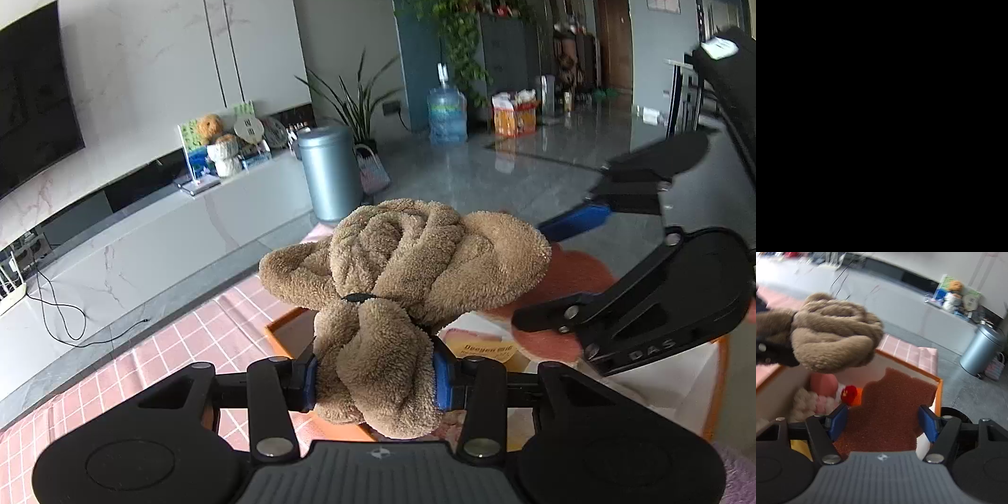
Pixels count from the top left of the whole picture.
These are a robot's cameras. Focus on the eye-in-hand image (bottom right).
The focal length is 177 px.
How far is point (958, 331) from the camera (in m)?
1.418
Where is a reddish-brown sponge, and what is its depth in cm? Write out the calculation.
Location: (896, 408)
Edges: (856, 407), (921, 433)
Size in pixels = sqrt((921 - 856)^2 + (433 - 407)^2) = 70 px
Physical size ≈ 5.7 cm
Distance = focal length * physical size / size in pixels = 177 * 5.7 / 70 = 14.4 cm
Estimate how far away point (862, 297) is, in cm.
146.4
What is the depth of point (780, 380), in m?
0.198
